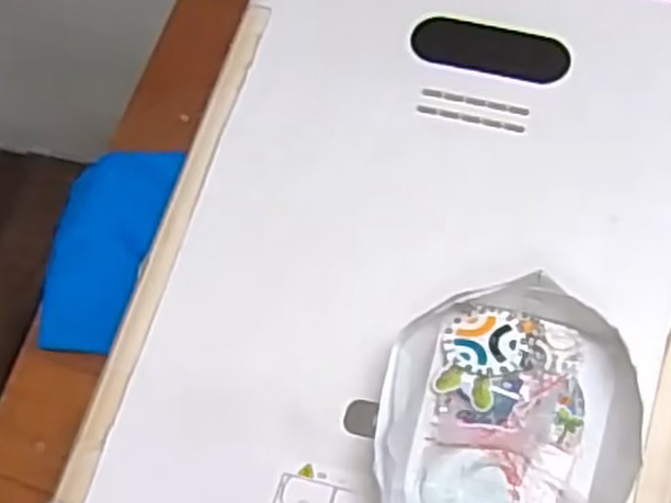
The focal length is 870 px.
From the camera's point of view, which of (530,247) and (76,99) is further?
(76,99)

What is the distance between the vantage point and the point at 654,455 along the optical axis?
1.734ft

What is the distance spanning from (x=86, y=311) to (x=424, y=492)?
417 mm

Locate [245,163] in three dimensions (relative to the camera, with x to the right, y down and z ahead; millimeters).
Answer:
(-64, -62, 667)

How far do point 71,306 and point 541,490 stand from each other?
18.92 inches

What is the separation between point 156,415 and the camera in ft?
1.968

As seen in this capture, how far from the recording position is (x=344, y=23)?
0.710 metres

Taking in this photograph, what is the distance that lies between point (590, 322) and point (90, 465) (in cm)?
34.3

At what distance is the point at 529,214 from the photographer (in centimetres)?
61.7

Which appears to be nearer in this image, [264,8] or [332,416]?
[332,416]

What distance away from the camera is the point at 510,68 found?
671mm

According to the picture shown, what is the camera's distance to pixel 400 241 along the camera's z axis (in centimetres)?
62.4

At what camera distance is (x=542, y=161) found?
24.89 inches

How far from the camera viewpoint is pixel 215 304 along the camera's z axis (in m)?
0.626

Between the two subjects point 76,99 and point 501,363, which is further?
point 76,99

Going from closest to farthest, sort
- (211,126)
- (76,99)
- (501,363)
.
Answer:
(501,363)
(211,126)
(76,99)

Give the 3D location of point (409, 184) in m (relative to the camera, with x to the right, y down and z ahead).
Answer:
(0.055, -0.048, 0.642)

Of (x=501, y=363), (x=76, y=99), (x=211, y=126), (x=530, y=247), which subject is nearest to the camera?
(x=501, y=363)

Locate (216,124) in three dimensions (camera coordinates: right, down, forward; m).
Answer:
(-0.086, -0.093, 0.691)

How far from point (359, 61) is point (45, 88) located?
1.423 m

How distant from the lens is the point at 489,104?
25.93 inches

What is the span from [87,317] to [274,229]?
26.8 cm

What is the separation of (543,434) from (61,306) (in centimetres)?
47.4
